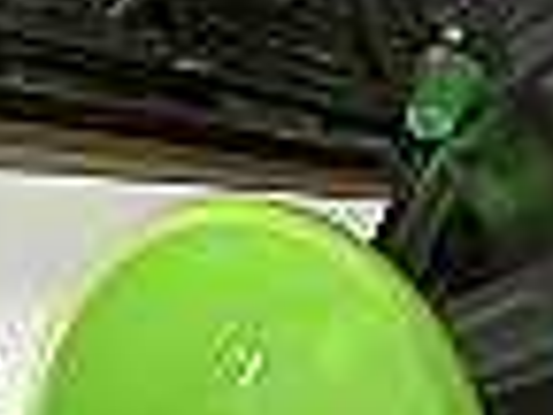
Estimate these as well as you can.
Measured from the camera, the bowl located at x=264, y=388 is 0.20 m away.
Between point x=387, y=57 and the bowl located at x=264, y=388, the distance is 0.67 m.
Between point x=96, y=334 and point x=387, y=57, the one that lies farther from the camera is point x=387, y=57.
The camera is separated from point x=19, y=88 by 0.47 m.
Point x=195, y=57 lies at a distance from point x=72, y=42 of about 0.10 m.
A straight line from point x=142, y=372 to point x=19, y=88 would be 0.33 m long.
